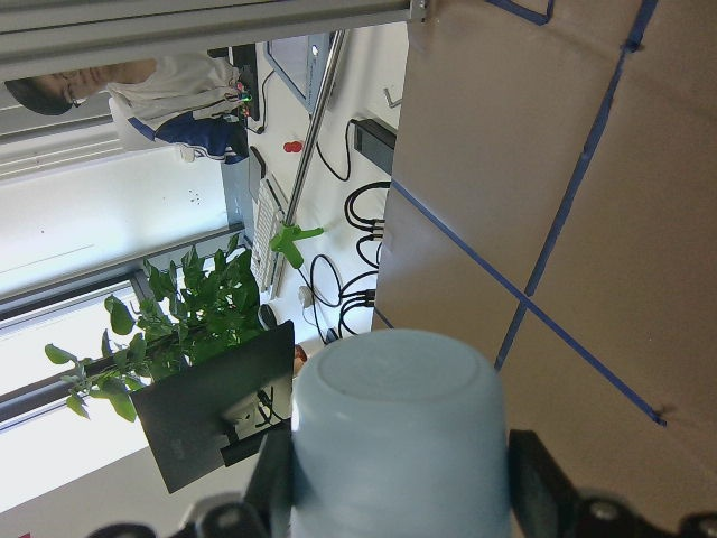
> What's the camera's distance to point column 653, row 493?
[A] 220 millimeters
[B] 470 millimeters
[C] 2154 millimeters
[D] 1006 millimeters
B
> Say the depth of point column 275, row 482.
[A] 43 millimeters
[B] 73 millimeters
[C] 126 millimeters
C
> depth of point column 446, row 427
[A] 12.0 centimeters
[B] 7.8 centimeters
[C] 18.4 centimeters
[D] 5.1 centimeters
A
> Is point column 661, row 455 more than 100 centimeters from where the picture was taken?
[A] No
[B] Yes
A
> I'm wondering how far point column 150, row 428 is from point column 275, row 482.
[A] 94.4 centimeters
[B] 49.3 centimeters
A
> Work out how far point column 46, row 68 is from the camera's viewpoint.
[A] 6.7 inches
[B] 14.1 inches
B
